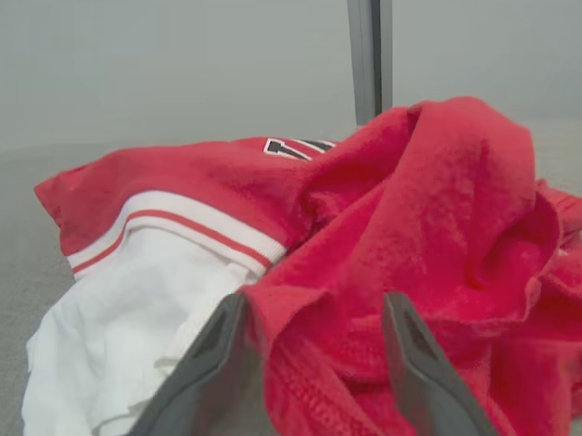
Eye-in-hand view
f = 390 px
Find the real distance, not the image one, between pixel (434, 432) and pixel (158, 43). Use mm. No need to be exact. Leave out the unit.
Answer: 846
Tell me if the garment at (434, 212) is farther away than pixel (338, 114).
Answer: No.
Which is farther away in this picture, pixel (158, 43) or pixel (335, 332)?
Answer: pixel (158, 43)
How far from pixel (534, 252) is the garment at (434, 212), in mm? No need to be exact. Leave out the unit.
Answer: 41
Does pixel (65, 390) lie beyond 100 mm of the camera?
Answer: Yes.
